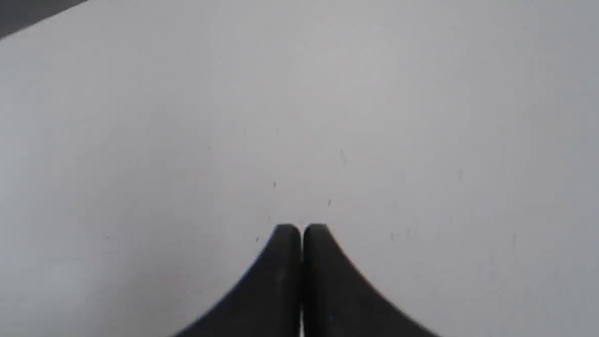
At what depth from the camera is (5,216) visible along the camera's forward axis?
0.319m

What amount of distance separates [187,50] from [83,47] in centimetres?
9.2

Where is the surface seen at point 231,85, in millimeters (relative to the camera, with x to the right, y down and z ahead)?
(-43, -53, 291)

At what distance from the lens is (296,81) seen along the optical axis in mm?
276

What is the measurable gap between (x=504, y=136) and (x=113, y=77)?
258 millimetres

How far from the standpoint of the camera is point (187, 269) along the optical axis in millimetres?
260

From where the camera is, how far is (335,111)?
261mm

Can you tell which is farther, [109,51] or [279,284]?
[109,51]

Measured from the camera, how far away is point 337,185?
0.807ft

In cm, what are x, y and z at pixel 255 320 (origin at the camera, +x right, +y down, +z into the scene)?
(-0.7, 2.3, 7.2)

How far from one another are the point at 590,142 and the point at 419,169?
0.254 feet

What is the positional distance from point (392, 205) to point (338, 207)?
0.091 feet

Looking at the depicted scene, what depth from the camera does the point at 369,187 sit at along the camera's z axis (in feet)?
0.787

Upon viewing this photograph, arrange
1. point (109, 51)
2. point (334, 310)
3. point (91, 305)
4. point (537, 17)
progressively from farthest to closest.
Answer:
point (109, 51) > point (91, 305) > point (537, 17) > point (334, 310)

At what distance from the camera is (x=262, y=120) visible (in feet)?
0.902

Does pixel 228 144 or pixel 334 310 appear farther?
pixel 228 144

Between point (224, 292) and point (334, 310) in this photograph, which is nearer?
point (334, 310)

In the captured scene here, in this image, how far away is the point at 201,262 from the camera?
25.9 centimetres

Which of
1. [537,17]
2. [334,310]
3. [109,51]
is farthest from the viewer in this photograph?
[109,51]

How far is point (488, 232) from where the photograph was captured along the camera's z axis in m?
0.214

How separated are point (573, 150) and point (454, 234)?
0.221 feet

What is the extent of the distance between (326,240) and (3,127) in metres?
0.335

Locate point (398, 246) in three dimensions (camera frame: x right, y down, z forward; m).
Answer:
(0.048, 0.038, 0.225)
